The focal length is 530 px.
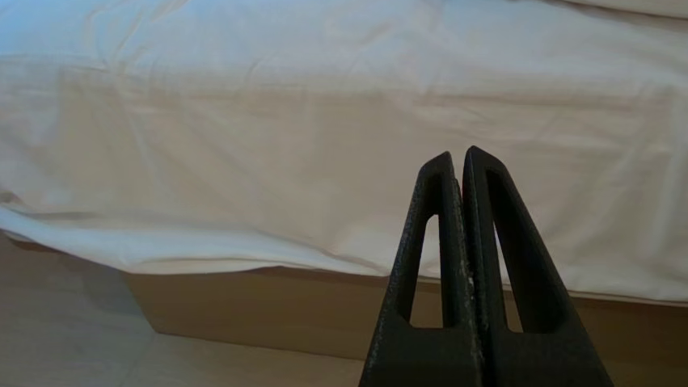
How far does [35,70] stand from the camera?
24.51 inches

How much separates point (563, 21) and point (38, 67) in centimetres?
55.3

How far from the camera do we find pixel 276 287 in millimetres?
795

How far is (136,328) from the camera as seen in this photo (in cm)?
100.9

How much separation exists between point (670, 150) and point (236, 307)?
0.66 m

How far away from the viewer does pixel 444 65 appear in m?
0.48

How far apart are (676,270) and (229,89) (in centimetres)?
47.9

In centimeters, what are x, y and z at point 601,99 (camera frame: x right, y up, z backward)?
(22.4, 8.2, -43.8)

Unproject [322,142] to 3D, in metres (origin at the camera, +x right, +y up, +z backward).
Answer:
(-0.021, 0.051, -0.540)

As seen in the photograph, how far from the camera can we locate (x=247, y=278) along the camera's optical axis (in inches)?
31.30

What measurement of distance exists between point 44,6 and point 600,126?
635 mm

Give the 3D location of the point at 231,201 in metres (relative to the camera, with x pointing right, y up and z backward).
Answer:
(-0.124, -0.009, -0.616)

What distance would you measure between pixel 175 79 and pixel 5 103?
23.5cm

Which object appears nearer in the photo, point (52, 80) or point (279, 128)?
point (279, 128)

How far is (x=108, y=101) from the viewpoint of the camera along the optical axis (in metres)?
0.60

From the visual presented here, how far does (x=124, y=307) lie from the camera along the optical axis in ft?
3.44

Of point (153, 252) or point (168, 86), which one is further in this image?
point (153, 252)

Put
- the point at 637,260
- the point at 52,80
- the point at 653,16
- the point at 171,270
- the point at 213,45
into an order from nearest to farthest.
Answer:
1. the point at 653,16
2. the point at 637,260
3. the point at 213,45
4. the point at 52,80
5. the point at 171,270

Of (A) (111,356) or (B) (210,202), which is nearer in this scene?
(B) (210,202)

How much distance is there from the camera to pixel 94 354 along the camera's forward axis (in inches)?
38.63

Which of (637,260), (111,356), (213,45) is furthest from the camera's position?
(111,356)

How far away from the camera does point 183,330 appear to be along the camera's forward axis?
96.1cm

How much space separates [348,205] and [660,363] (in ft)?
1.63
